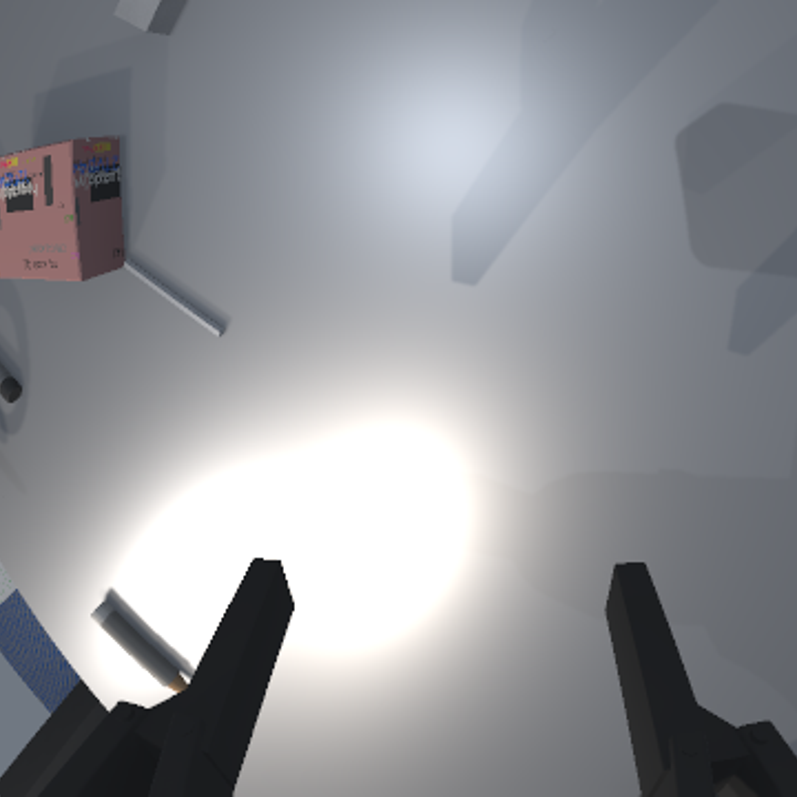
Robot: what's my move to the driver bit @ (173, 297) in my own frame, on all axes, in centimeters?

Travel 11.4 cm left, 5.4 cm up and 9.1 cm forward.

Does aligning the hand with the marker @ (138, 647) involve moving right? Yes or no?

no

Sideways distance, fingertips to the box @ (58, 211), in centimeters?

About 15.6 cm left, I think.

